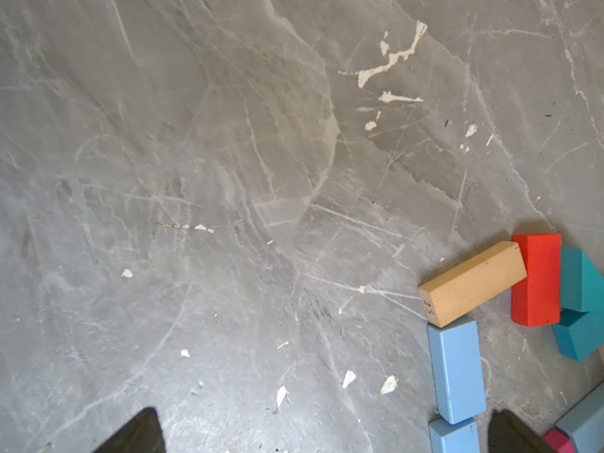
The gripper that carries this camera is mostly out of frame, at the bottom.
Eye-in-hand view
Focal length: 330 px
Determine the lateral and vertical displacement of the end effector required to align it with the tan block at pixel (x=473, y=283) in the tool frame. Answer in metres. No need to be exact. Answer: The sideways and vertical offset from the gripper's axis to the tan block at pixel (x=473, y=283) is 0.10 m right and 0.03 m down.
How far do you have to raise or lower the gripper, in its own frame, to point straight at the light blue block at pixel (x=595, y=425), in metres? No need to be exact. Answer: The up/down offset of the light blue block at pixel (x=595, y=425) from the tool axis, in the gripper's own frame, is 0.15 m down.
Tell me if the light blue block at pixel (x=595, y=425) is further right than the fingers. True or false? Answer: True.
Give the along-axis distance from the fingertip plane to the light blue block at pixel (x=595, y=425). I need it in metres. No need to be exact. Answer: Approx. 0.11 m.
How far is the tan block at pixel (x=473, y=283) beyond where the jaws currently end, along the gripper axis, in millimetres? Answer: 120 mm along the approach axis.
